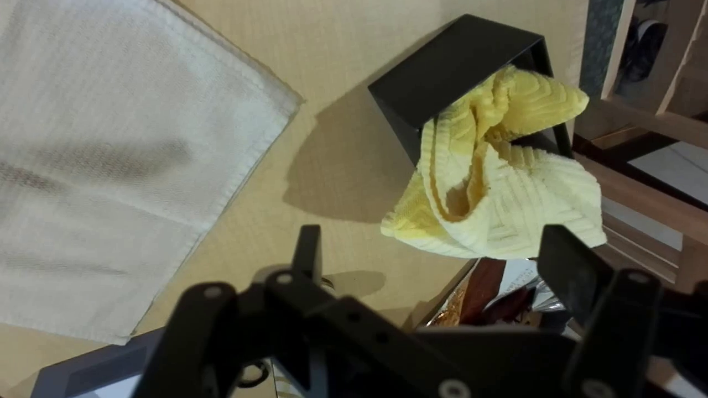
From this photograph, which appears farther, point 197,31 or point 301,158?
point 301,158

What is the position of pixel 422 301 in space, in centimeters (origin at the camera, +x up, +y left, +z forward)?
(-15.3, -9.9, 61.0)

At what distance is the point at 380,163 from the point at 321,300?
36.0cm

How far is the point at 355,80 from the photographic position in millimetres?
395

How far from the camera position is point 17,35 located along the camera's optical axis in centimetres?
29.4

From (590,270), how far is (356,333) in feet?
0.275

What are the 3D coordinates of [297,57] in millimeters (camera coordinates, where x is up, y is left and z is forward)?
(129, 53, 367)

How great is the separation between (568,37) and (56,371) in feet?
2.208

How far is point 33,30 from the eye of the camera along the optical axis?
29.5 centimetres

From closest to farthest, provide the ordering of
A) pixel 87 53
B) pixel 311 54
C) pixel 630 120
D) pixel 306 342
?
pixel 306 342
pixel 87 53
pixel 311 54
pixel 630 120

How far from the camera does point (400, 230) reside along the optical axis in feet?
1.084

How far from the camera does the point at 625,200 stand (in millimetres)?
676

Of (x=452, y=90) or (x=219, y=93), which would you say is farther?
(x=219, y=93)

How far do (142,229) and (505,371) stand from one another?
1.307 ft

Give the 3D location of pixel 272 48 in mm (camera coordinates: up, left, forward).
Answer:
(133, 74, 356)

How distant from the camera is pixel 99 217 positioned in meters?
0.381

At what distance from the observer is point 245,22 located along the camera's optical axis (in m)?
0.339

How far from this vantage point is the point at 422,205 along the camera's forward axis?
32.2 centimetres

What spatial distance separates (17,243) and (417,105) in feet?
1.243

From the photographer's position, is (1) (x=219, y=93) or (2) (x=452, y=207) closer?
(2) (x=452, y=207)

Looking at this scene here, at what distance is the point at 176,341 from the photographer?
8.9 cm

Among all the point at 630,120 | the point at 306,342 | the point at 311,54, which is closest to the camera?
the point at 306,342

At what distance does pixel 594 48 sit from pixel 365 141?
0.652 meters
